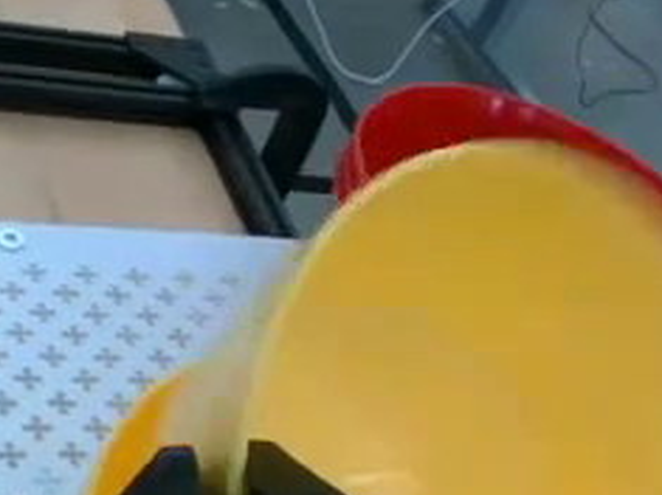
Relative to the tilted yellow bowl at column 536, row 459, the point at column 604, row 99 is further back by 3.07 m.
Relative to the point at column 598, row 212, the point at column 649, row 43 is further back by 3.66 m.
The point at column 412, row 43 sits 2.97 m from the camera.
